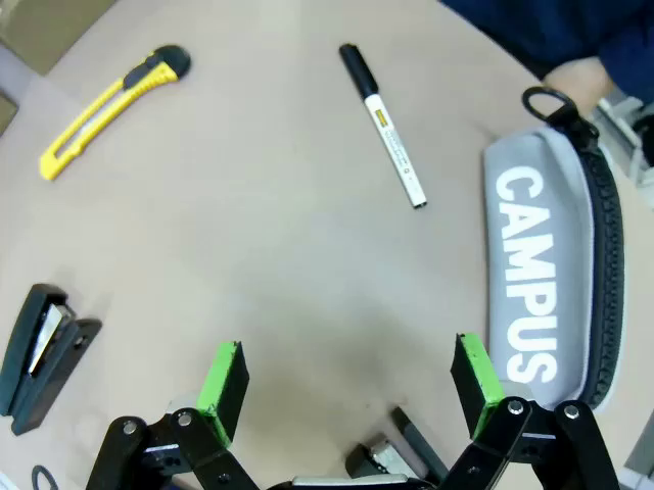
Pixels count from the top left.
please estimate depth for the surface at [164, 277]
23.5 cm
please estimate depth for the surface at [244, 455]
22.9 cm
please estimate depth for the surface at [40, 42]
20.7 cm
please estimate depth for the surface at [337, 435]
23.7 cm
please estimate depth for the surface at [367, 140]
26.0 cm
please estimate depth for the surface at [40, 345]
19.6 cm
